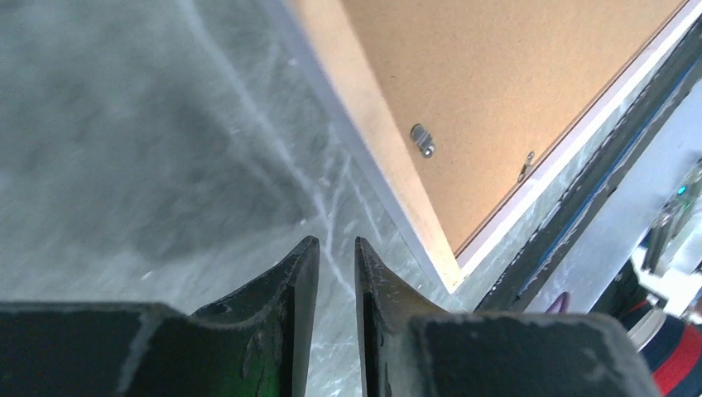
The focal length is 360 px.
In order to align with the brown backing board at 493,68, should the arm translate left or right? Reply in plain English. Horizontally, the brown backing board at 493,68 is offset from the gripper to the right.
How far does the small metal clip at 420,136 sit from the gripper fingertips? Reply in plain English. Right now, the small metal clip at 420,136 is 6.2 cm from the gripper tips.
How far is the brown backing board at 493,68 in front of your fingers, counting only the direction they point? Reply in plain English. Measured along the approach axis, the fingertips are short of the brown backing board at 493,68 by 8.3 cm.
